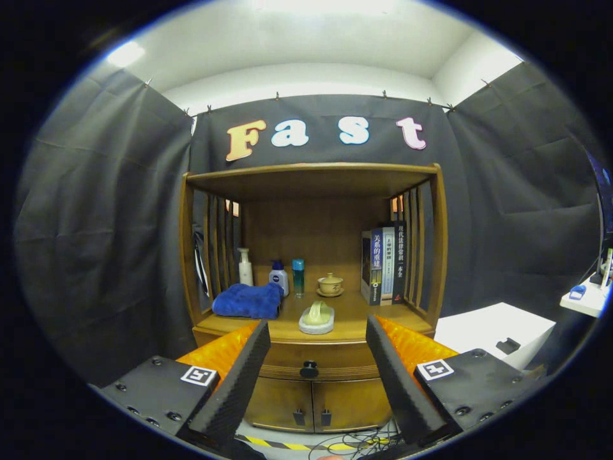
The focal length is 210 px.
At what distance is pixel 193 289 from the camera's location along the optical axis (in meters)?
0.426

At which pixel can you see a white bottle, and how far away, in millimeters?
(245,266), 688 millimeters

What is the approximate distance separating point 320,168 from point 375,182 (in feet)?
0.570

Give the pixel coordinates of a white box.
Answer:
(492,332)

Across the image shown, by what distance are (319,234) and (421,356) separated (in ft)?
2.244

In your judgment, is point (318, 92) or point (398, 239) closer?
point (398, 239)

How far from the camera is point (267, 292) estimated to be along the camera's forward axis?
1.800ft

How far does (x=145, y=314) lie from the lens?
0.765m

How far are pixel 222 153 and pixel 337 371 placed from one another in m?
1.634

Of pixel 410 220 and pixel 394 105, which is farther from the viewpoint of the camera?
pixel 394 105

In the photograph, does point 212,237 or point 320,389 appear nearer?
point 320,389

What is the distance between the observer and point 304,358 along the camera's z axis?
0.366m

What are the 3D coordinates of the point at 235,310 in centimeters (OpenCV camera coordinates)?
(-17.7, 22.3, 45.7)

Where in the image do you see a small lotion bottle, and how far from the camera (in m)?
[278, 277], 0.684 m

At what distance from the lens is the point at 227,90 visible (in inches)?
62.04

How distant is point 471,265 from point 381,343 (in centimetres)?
149.0

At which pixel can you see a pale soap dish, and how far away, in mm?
(317,318), 413 mm

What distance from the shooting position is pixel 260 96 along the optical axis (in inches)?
59.92

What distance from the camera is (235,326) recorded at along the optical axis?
43.2 centimetres

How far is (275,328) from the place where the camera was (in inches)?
17.04

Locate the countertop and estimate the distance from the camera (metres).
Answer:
[357, 316], 0.486 metres

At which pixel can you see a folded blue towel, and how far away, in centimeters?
[248, 301], 47.9 centimeters

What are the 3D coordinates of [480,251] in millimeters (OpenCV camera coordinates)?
(1173, 151, 1043)
